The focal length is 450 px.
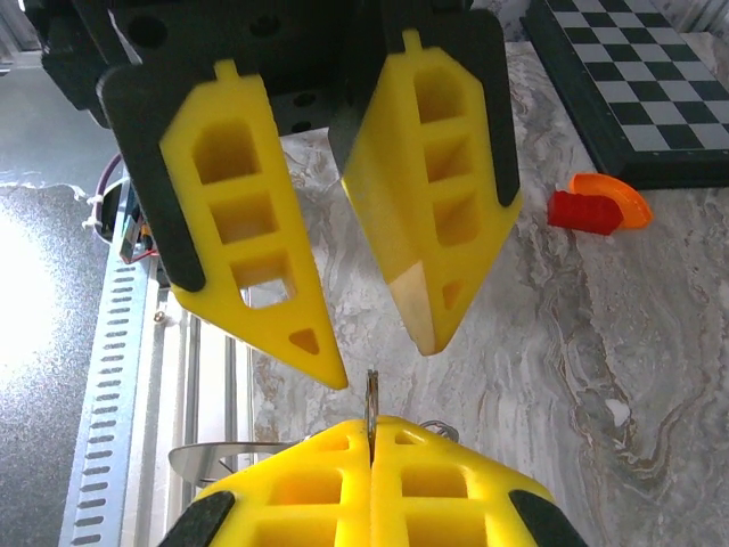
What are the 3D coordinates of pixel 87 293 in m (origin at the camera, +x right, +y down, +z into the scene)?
(-0.252, 0.018, 0.399)

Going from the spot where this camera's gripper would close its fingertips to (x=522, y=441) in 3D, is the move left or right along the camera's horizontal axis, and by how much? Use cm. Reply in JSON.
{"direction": "right", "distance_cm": 12.0}

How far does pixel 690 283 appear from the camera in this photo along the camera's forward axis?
42.8 cm

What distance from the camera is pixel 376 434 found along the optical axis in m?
0.083

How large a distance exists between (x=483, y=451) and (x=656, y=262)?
268 mm

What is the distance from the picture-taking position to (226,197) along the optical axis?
0.265 feet

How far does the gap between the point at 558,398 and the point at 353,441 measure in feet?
1.089

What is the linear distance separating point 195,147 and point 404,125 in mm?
40

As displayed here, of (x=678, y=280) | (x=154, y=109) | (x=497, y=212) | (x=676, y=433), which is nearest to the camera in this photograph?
(x=154, y=109)

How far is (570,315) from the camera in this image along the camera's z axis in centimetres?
40.4

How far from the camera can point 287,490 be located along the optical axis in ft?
0.234

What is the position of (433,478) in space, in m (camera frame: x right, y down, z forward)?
(0.011, 0.033, 0.072)

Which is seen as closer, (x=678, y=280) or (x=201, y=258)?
(x=201, y=258)

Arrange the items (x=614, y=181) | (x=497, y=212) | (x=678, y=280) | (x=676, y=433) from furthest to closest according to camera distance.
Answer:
1. (x=614, y=181)
2. (x=678, y=280)
3. (x=676, y=433)
4. (x=497, y=212)

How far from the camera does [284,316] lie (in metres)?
0.086

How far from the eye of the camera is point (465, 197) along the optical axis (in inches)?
3.81

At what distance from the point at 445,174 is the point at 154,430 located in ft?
1.079

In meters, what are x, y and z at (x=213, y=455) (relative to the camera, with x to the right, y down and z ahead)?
(-0.112, 0.133, 0.324)

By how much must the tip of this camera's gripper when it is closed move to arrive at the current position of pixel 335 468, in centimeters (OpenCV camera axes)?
(-0.6, -0.4, -2.2)

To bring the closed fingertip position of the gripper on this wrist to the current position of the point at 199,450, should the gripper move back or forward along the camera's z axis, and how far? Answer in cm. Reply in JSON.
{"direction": "forward", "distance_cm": 23.1}

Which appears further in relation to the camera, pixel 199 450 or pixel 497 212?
pixel 199 450

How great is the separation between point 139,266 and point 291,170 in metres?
0.183

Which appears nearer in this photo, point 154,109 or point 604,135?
point 154,109

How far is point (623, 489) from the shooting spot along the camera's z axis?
1.073 ft

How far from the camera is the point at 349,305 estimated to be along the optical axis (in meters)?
0.401

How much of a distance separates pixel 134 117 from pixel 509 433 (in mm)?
345

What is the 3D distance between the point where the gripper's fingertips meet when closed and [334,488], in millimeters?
22
